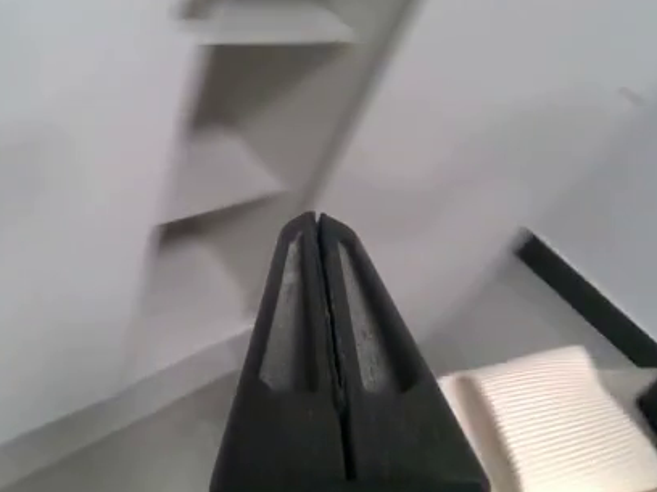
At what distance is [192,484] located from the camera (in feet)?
2.623

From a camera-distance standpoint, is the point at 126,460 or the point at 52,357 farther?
the point at 126,460

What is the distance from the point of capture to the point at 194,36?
352 millimetres

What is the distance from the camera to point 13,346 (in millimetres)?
389

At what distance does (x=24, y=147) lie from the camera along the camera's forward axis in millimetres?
300

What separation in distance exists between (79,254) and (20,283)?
0.156 feet

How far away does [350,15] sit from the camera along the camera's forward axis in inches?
20.05

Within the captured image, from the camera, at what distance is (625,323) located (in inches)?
59.97

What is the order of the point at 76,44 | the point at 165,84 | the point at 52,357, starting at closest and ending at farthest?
1. the point at 76,44
2. the point at 165,84
3. the point at 52,357

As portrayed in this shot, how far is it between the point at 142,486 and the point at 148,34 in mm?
689

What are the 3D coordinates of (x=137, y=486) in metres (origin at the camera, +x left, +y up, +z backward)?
(0.291, -0.367, -0.759)

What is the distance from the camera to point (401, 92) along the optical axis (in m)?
0.526

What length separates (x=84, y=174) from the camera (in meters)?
0.346

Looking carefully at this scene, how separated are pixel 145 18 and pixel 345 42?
239 millimetres

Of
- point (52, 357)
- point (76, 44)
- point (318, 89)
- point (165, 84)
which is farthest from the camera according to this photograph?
point (318, 89)

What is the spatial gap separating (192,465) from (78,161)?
2.053 feet

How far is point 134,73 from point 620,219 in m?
1.419

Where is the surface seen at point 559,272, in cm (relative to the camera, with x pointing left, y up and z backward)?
(-64.4, -7.6, -153.9)

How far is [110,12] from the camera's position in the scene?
0.297m

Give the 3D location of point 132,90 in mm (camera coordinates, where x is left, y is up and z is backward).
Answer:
(132, 104, -339)

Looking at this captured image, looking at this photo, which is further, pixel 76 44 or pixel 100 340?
pixel 100 340

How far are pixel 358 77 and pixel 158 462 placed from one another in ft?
2.085

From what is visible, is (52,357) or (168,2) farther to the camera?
(52,357)
